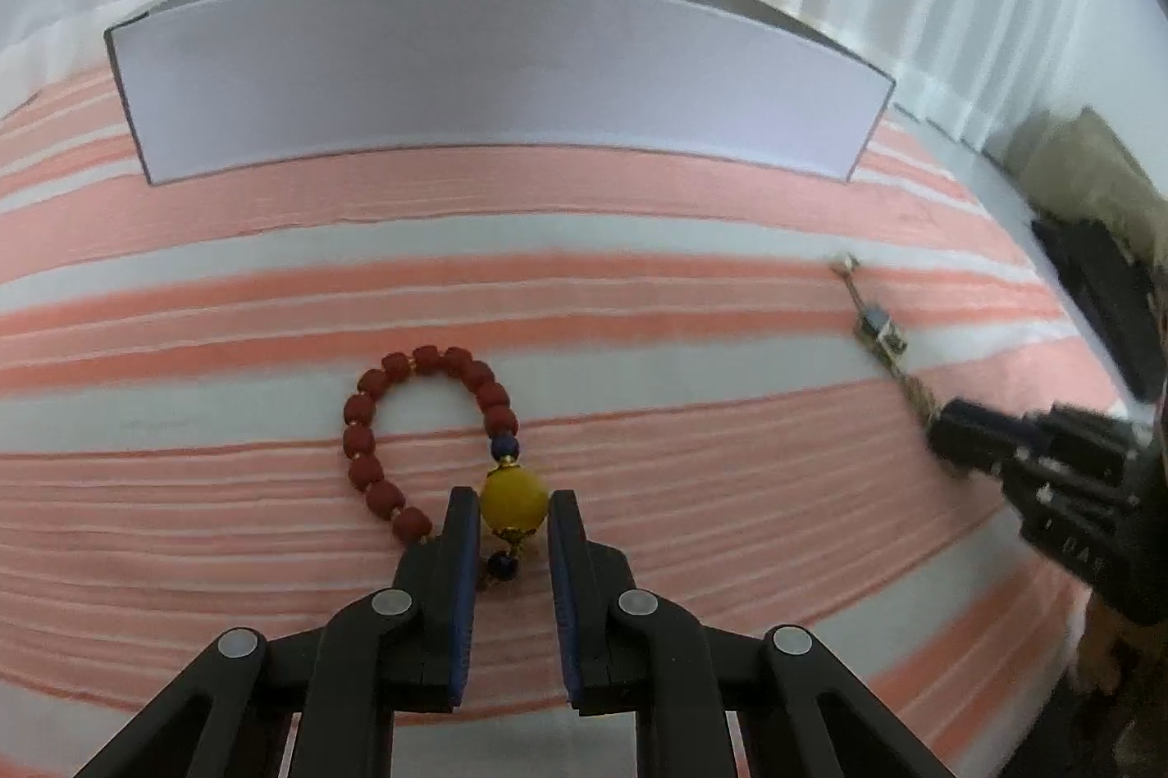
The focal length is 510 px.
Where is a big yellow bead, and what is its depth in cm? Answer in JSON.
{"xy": [515, 502], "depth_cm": 11.6}
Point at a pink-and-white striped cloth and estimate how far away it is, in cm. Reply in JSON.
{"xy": [105, 372], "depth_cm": 14.3}
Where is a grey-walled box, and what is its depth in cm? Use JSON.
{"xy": [392, 43], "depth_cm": 19.7}
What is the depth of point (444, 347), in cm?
16.6
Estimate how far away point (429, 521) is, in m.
0.127
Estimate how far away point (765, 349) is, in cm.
18.3
